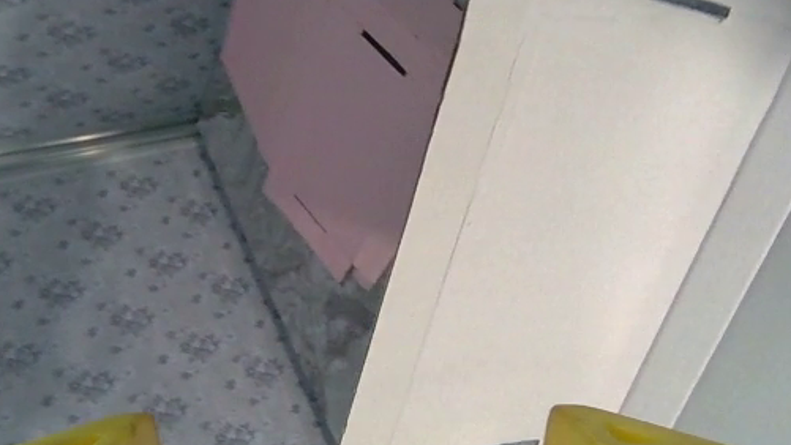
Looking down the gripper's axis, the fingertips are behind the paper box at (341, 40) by 42.2 cm.
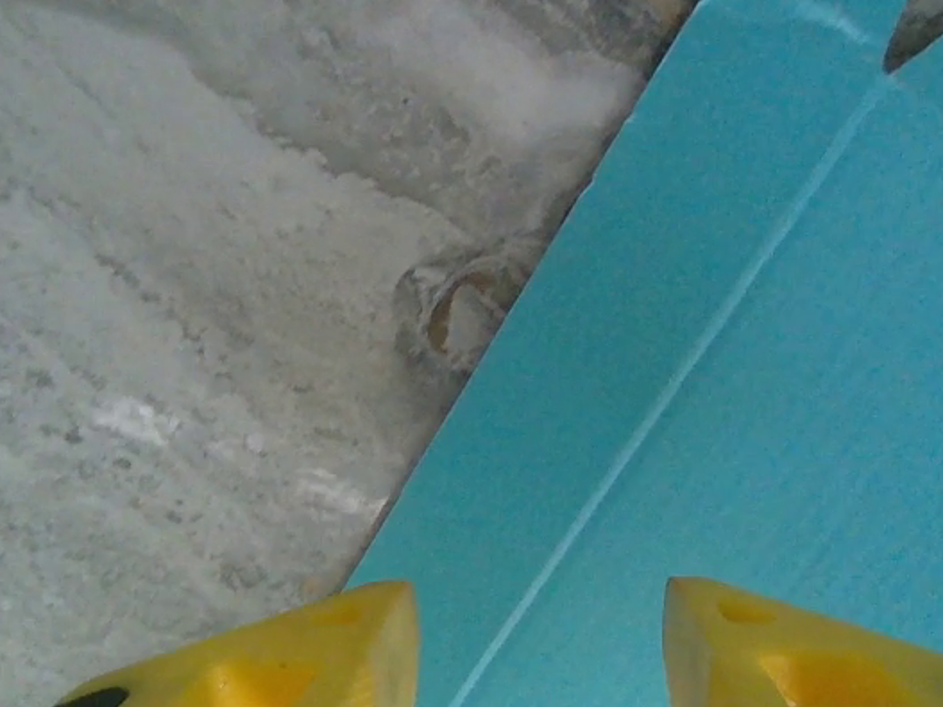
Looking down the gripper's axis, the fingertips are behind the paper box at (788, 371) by 4.1 cm.
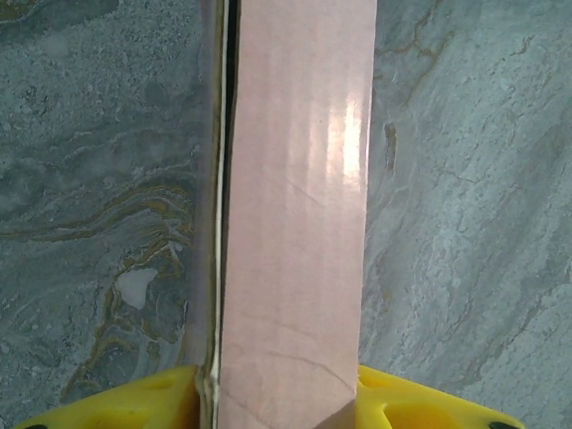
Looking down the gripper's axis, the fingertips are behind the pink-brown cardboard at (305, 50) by 1.1 cm.
